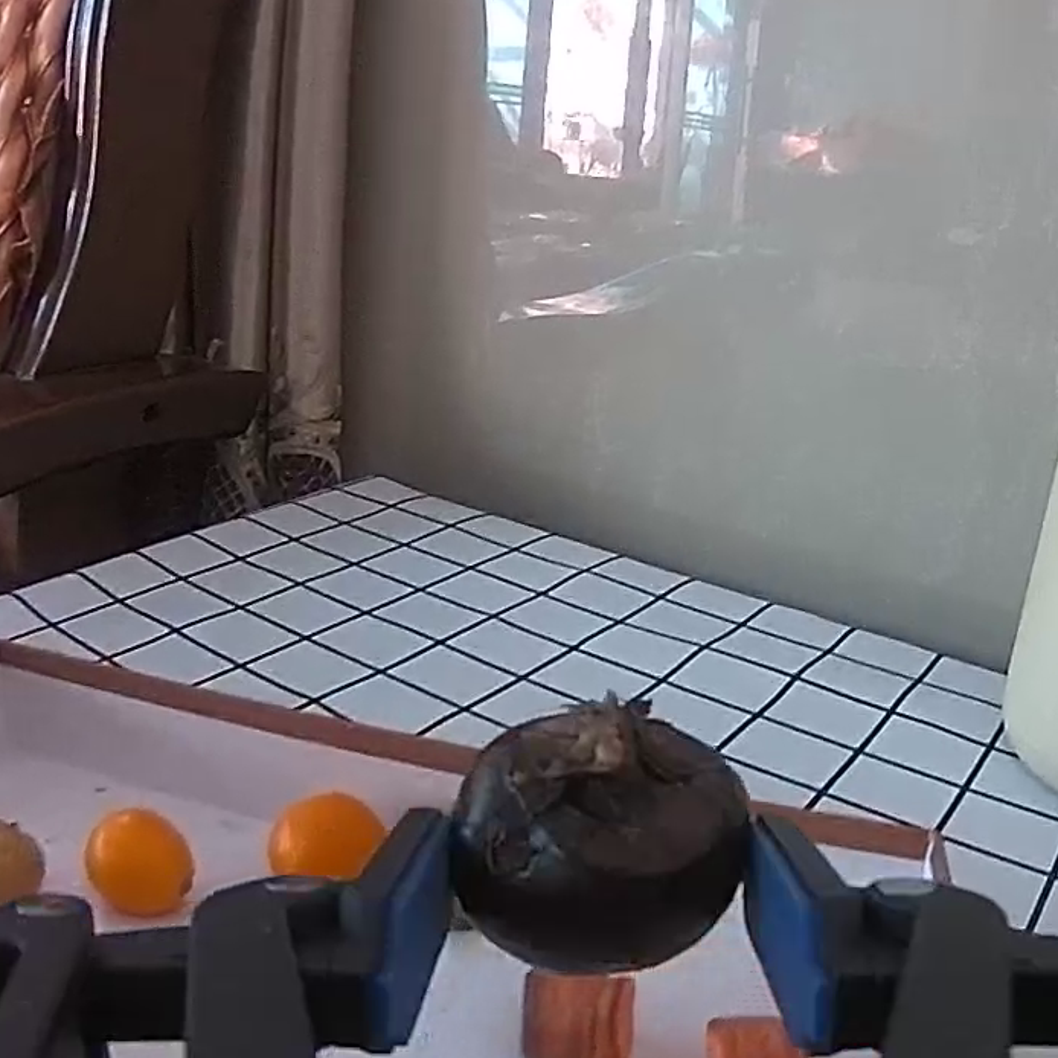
i wonder if the dark round fruit seen at (598, 851) is wider than 5cm
No.

Guess how far the dark round fruit seen at (598, 851) is from the lens. Report lengths in centimeters. Round it. Tell me briefly.
Estimated at 13cm.

